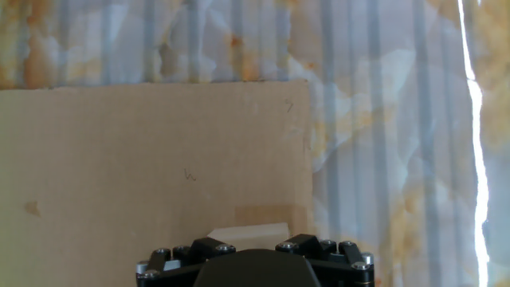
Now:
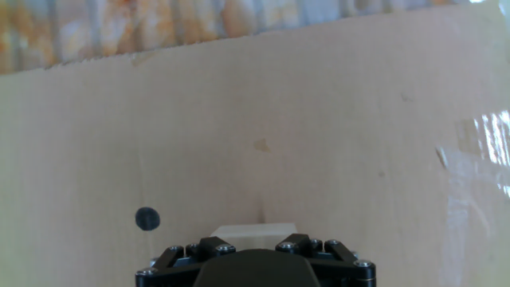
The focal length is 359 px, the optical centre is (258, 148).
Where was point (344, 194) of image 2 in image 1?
[109, 272]
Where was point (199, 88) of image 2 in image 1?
out of view
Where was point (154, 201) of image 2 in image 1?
out of view
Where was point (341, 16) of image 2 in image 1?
[143, 80]
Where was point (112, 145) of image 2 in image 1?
out of view
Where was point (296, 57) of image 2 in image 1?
[86, 118]
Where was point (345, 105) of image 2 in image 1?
[127, 176]
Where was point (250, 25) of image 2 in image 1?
[50, 77]
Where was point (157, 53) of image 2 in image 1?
out of view
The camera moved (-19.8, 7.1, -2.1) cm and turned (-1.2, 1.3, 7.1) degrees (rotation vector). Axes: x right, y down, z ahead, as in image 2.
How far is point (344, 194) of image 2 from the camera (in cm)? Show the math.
Same point in image 1: (109, 272)
Lens distortion: small
Corrected for the turn = (109, 272) rotated by (1.2, -1.3, -7.1) degrees = (117, 283)
Disparity in x = 117 - 344 = -227 px
Pixels from centre = 117 - 258 = -141 px
Depth = (focal length * move right - pixels from centre * move ahead) / disparity = (359 * (-19.8) - (-141) * (-2.1)) / (-227) = (-7108.2 - 296.1) / (-227) = -7404.3 / (-227) = 32.6 cm
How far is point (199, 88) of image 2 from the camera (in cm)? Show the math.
Same point in image 1: out of view, so can't triangulate
Depth ≈ 33.8 cm
